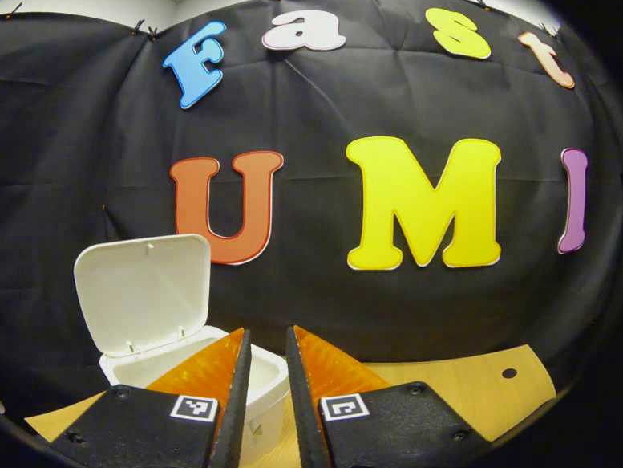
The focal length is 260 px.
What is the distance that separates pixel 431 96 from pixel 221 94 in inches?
20.87

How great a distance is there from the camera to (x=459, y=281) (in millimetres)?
471

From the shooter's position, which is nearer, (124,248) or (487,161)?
(124,248)

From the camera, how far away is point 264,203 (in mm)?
544

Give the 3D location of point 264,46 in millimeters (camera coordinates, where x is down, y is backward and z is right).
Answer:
(-586, -522, -104)

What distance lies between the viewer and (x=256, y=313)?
563 mm

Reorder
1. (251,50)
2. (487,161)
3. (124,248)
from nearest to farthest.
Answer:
(124,248) → (487,161) → (251,50)

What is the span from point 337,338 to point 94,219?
2.617 feet

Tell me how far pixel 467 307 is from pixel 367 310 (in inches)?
9.34

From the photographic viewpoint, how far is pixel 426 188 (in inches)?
18.55

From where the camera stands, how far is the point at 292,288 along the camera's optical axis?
1.783ft

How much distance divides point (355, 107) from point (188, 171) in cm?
43.9

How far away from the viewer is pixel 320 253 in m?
0.523

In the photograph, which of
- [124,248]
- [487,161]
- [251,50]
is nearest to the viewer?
[124,248]

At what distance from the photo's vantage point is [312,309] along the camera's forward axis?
0.540 metres

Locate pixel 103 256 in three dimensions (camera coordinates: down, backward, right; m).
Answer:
(0.032, -0.212, -0.225)

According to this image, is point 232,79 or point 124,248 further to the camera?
point 232,79

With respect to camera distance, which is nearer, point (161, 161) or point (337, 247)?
point (337, 247)

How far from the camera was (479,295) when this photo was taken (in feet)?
1.531

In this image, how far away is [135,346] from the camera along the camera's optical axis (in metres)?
0.253

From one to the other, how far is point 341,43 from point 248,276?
70.2 cm

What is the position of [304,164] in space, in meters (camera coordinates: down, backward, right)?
(-0.166, -0.526, -0.013)

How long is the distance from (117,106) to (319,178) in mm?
745
